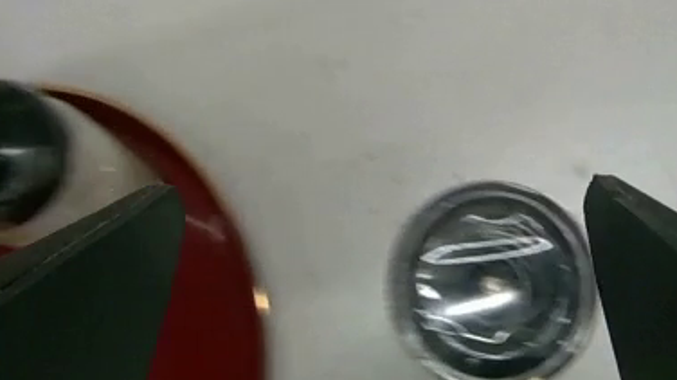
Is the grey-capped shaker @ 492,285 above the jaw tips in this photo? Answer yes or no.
No

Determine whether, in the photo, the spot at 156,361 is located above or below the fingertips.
Below

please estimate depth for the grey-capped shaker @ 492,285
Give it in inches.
8.4 in

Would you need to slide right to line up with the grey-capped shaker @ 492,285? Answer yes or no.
Yes

